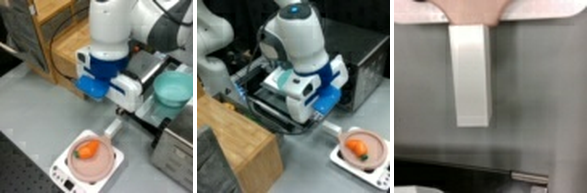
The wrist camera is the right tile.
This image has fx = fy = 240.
- the handle at [470, 76] width across (m): 0.020
- the handle at [470, 76] depth value (m): 0.143
- length estimate for the handle at [470, 76] (m): 0.058
